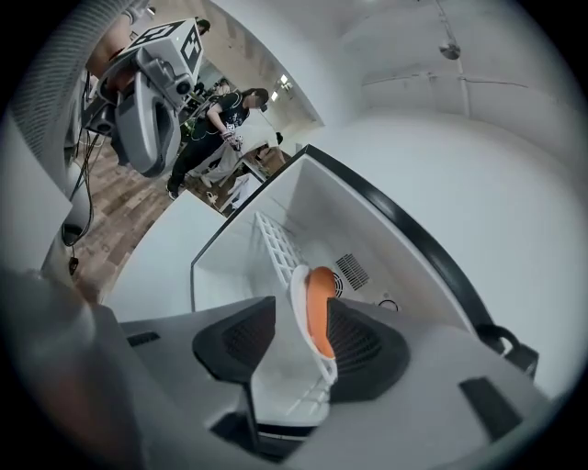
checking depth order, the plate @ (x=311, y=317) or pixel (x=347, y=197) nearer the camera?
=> the plate @ (x=311, y=317)
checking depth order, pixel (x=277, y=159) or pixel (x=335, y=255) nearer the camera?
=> pixel (x=335, y=255)
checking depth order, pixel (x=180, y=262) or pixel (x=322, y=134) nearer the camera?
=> pixel (x=180, y=262)
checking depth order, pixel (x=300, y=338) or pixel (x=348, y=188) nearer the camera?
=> pixel (x=348, y=188)
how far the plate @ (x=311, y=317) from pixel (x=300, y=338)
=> about 239 millimeters
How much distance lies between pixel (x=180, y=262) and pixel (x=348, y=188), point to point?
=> about 490 millimeters
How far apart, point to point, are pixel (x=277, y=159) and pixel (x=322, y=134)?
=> about 943 millimeters
